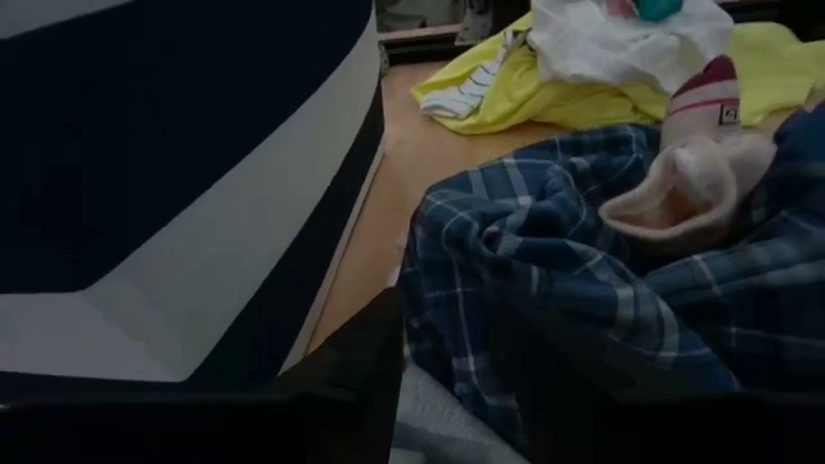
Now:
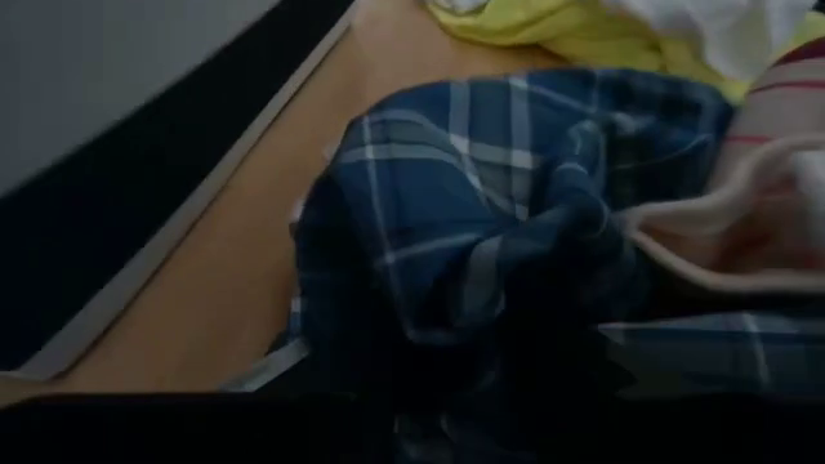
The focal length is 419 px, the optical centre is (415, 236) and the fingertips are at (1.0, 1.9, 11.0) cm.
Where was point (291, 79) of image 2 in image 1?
[357, 200]
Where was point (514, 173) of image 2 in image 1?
[522, 207]
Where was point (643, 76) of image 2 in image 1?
[587, 133]
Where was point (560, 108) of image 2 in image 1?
[538, 171]
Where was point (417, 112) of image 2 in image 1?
[453, 189]
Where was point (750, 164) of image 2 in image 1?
[659, 162]
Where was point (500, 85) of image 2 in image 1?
[498, 165]
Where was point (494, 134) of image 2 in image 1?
[503, 191]
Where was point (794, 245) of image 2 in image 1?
[696, 201]
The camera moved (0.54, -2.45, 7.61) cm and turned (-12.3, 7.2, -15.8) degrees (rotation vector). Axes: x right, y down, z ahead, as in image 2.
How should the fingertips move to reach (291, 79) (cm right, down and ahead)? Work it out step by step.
Match in image 1: (357, 200)
Lens distortion: small
Corrected for the turn = (357, 200) rotated by (12.3, -7.2, 15.8) degrees = (324, 82)
Disparity in x = 324 - 291 = 33 px
Pixels from centre = 324 - 415 = -91 px
Depth = (focal length * move right - pixels from centre * move ahead) / disparity = (419 * 0.54 - (-91) * 7.61) / 33 = (226.26 - (-692.51)) / 33 = 918.77 / 33 = 27.8 cm
Right of the camera = (x - centre x) * depth / focal length = (291 - 415) * 27.8 / 419 = -8.2 cm
Down from the camera = (y - centre y) * depth / focal length = (79 - 236) * 27.8 / 419 = -10.4 cm
From the fingertips = (right, down, depth) - fingertips = (-8.2, -10.4, 27.8) - (1.0, 1.9, 11.0) = (-9.2, -12.3, 16.8) cm
Is that point where the fingertips would close? no
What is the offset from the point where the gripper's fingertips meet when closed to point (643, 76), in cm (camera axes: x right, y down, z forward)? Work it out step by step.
Match in image 1: (587, 133)
Lens distortion: small
Corrected for the turn = (587, 133) rotated by (12.3, -7.2, 15.8) degrees = (572, 86)
Disparity in x = 572 - 643 = -71 px
Pixels from centre = 572 - 415 = 157 px
Depth = (focal length * move right - pixels from centre * move ahead) / disparity = (419 * 0.54 - 157 * 7.61) / (-71) = (226.26 - 1194.77) / (-71) = -968.51 / (-71) = 13.6 cm
Right of the camera = (x - centre x) * depth / focal length = (643 - 415) * 13.6 / 419 = 7.4 cm
Down from the camera = (y - centre y) * depth / focal length = (76 - 236) * 13.6 / 419 = -5.2 cm
From the fingertips = (right, down, depth) - fingertips = (7.4, -5.2, 13.6) - (1.0, 1.9, 11.0) = (6.4, -7.1, 2.6) cm
Is that point where the fingertips would close? no
